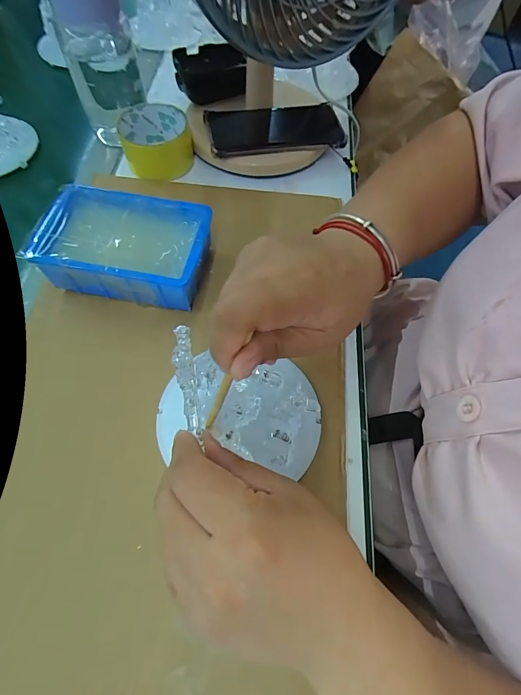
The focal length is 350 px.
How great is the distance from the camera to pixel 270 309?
15.4cm

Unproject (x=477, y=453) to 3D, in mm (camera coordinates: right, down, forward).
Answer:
(115, 56, 185)

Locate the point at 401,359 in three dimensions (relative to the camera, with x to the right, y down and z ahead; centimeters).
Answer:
(14.7, 1.2, 36.4)

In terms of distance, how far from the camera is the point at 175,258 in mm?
329

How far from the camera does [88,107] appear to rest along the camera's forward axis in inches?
16.15

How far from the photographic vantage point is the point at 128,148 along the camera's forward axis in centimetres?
39.3

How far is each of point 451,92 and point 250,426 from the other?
86.6 cm

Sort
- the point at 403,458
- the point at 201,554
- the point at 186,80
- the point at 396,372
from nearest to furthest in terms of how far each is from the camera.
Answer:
the point at 201,554
the point at 403,458
the point at 396,372
the point at 186,80

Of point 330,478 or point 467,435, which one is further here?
point 330,478

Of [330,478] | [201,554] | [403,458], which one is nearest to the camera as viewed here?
[201,554]

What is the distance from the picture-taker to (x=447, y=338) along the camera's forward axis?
22.0 centimetres

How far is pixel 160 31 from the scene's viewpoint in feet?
1.859

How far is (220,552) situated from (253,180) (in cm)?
40.9

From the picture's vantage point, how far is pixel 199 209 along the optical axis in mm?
329

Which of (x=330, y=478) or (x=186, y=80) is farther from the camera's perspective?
(x=186, y=80)

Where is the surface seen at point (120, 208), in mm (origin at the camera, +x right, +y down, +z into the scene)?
(-134, -133, 334)

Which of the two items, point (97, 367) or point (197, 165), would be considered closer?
point (97, 367)

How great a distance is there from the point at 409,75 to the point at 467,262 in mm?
719

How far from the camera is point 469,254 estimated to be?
0.239 meters

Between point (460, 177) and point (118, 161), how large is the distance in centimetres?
39.4

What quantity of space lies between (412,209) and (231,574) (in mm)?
285

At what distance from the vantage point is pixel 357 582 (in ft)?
0.489

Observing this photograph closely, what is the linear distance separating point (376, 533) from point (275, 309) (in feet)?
0.878
